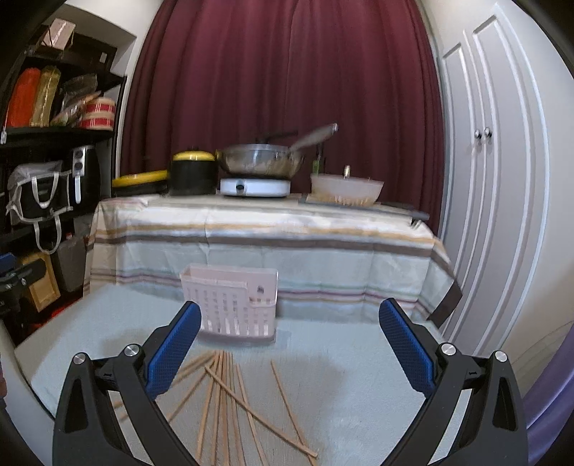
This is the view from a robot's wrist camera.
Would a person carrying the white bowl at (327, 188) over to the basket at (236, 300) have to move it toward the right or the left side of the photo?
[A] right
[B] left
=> [B]
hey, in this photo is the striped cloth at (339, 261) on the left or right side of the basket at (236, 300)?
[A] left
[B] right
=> [B]
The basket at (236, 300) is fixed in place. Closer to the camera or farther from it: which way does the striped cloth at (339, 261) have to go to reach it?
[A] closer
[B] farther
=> [A]
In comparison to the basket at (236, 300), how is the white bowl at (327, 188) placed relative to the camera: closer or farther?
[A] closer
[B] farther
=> [B]
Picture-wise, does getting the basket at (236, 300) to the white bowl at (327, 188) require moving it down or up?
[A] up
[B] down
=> [A]
